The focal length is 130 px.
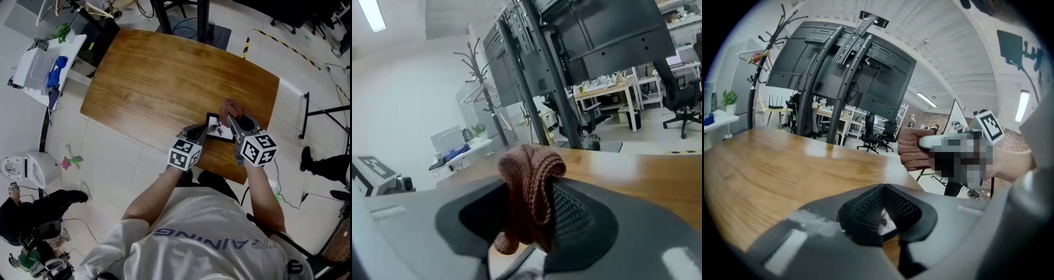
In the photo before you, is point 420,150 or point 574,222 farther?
point 420,150

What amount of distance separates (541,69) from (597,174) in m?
0.546

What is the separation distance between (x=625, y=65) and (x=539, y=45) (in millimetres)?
336

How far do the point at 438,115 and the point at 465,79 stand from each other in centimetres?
84.6

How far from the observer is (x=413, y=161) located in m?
1.725

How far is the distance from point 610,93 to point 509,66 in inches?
115.24

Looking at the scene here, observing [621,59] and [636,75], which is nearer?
[621,59]

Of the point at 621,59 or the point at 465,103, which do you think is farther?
the point at 465,103

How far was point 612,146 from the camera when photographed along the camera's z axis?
2.063 feet

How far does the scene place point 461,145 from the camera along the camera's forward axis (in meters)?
1.269

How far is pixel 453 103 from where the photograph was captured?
2057 mm

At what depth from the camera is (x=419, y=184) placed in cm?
177.2

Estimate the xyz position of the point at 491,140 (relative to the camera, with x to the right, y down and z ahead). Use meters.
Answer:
(-0.352, 0.013, 1.240)

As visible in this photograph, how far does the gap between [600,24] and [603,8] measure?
0.206 feet

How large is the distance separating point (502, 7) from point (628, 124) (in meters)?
3.313

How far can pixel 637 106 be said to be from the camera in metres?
2.011

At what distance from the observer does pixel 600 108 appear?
9.182 ft

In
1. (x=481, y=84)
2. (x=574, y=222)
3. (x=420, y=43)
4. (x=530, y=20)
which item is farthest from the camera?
(x=420, y=43)

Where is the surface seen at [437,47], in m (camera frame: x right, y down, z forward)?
(-1.819, -1.758, 1.787)

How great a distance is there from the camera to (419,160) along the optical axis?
1.786m

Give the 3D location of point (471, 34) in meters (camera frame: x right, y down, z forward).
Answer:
(-1.223, -2.188, 1.999)

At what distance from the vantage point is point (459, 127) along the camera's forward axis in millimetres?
1272

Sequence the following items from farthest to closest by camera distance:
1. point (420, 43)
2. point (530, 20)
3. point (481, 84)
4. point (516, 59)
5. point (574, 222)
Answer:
1. point (420, 43)
2. point (481, 84)
3. point (516, 59)
4. point (530, 20)
5. point (574, 222)
